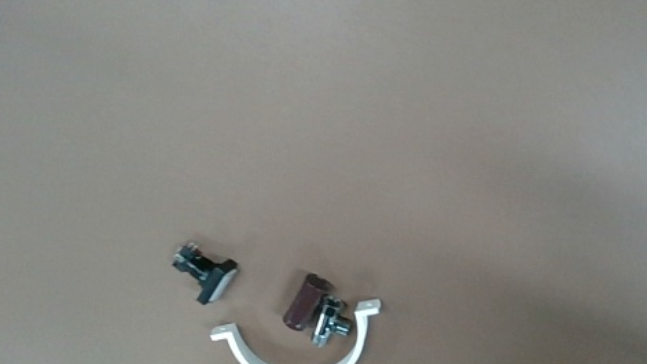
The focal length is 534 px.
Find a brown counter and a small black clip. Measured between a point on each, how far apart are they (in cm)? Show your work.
Brown counter: at (494, 106), depth ≈ 53.5 cm
Small black clip: at (207, 272), depth ≈ 58.7 cm
Difference across the image ≈ 35.1 cm
Depth difference = 58.7 - 53.5 = 5.2 cm
Distance = √(difference across the image² + depth difference²) = √(35.1² + 5.2²) = 35.5 cm
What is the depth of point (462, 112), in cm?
53.7
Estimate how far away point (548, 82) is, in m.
0.525
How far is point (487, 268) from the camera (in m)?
0.592
